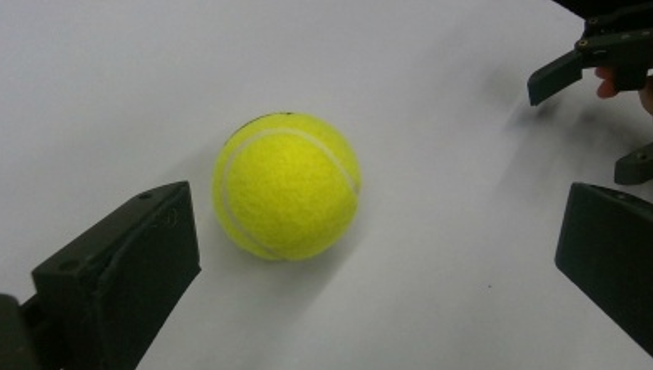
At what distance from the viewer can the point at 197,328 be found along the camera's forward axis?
0.162 metres

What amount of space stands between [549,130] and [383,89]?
5.54 inches

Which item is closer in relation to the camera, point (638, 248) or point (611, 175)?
point (638, 248)

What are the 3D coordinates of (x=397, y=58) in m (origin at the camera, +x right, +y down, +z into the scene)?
(0.056, -0.101, 0.288)

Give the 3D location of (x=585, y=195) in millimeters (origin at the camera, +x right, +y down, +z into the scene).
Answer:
(61, 3, 83)

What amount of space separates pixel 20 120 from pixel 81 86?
0.035 metres

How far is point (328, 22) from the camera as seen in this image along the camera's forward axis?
0.291m

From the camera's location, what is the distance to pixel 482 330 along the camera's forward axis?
7.47 inches

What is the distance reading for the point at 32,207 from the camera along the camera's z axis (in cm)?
17.4

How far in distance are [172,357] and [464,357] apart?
138 mm

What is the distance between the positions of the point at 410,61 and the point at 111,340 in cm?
27.9

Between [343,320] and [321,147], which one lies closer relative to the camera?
[321,147]

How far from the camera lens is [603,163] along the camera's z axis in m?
0.280

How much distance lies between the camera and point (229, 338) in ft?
0.534

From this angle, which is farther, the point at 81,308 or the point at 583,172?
the point at 583,172

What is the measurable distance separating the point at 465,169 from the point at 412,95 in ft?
0.227

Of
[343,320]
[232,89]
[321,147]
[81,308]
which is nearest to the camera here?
[81,308]

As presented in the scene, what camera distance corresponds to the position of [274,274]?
0.594 ft

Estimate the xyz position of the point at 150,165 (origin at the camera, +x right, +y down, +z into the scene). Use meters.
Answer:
(-0.094, -0.010, 0.197)

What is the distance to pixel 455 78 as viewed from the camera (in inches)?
11.50

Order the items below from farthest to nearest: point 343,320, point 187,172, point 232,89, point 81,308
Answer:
point 232,89 > point 187,172 > point 343,320 > point 81,308

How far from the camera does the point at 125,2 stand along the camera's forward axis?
0.829ft

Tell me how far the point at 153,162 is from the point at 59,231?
5.3 centimetres
